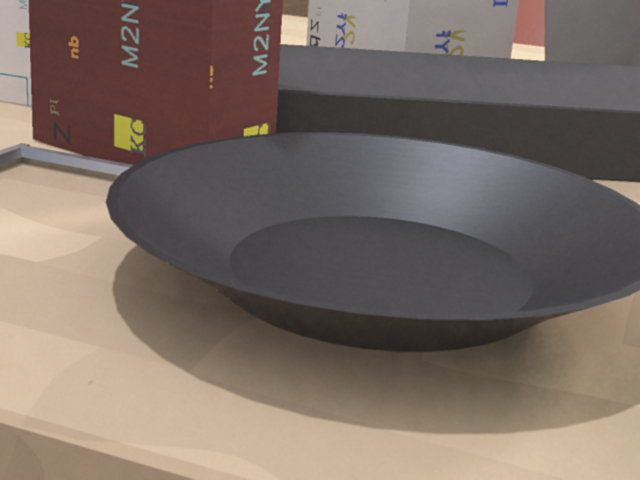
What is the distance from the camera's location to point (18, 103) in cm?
44.9

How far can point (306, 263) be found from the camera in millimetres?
283

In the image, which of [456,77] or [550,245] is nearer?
[550,245]

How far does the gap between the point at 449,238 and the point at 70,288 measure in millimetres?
117

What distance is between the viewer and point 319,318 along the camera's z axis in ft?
0.730

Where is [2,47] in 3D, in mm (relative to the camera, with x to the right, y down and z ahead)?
(-141, -85, 443)

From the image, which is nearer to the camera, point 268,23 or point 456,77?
point 268,23

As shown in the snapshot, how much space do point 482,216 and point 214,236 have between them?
8.8 cm

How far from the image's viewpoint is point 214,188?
1.017 feet

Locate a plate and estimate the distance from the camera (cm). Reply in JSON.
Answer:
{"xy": [382, 235], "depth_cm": 30.9}

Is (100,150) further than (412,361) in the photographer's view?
Yes

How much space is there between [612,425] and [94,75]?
0.763 ft

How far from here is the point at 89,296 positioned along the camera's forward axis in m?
0.261

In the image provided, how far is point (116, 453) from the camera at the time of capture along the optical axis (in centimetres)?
19.7

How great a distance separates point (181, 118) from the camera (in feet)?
1.142

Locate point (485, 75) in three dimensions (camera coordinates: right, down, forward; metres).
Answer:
(0.073, -0.072, 0.440)

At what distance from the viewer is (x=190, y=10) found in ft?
1.094
